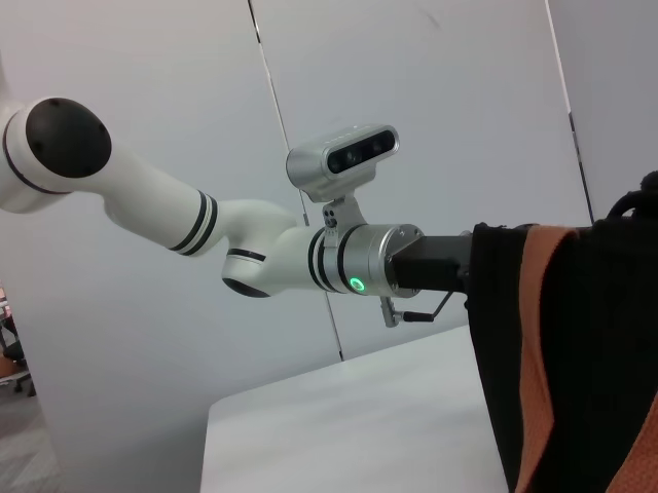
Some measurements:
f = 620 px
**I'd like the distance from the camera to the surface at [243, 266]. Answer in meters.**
about 0.554 m

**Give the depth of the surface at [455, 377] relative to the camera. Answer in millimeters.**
about 677 mm

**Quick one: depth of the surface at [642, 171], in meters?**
about 0.764 m

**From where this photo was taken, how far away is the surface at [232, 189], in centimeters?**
about 81.6 cm

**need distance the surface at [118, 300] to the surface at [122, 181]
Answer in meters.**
about 0.363 m

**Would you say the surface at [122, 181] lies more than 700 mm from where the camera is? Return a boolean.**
false

